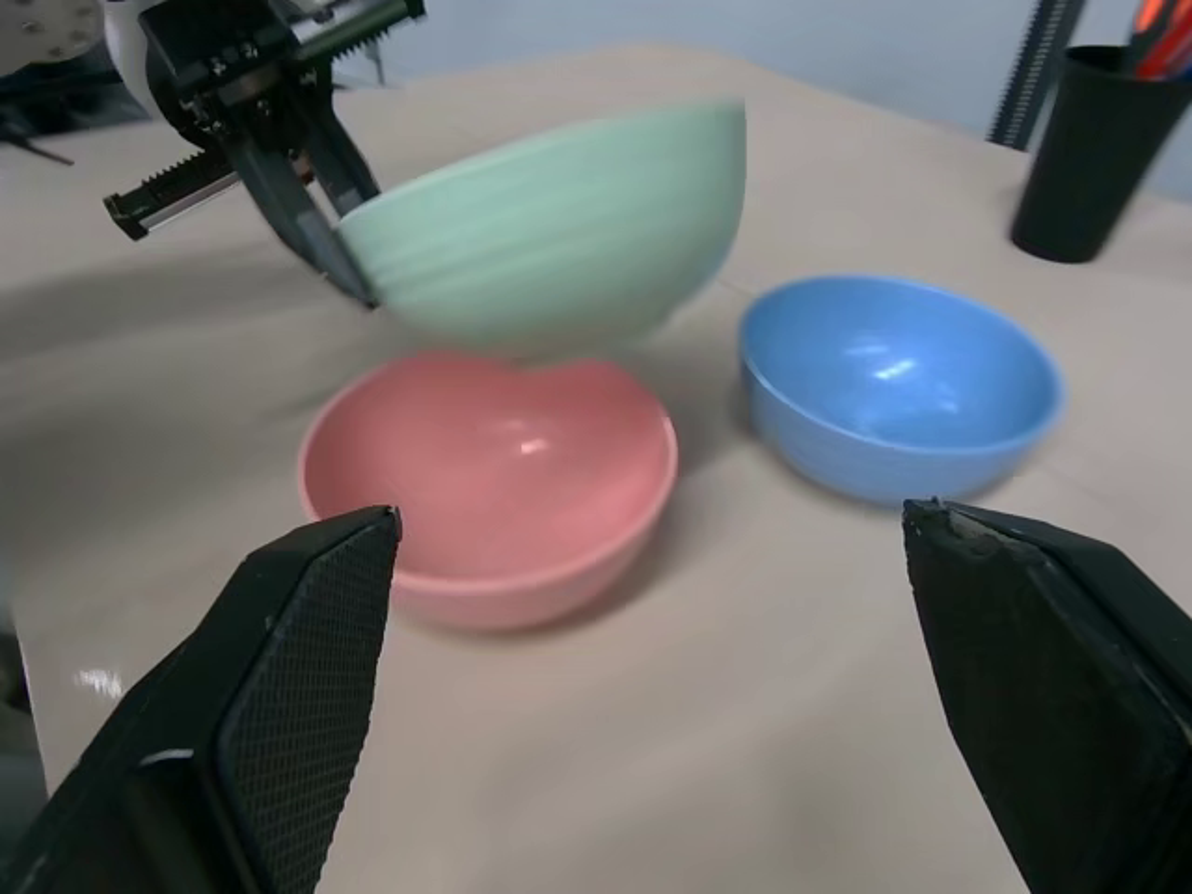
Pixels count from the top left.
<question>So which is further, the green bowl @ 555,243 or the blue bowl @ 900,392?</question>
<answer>Looks like the blue bowl.</answer>
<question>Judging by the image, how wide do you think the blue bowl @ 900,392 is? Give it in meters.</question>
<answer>0.127 m</answer>
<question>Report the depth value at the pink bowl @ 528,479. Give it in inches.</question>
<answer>Looks like 12.2 in.</answer>
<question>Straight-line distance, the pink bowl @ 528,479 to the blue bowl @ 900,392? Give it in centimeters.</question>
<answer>Looks like 18.5 cm.</answer>
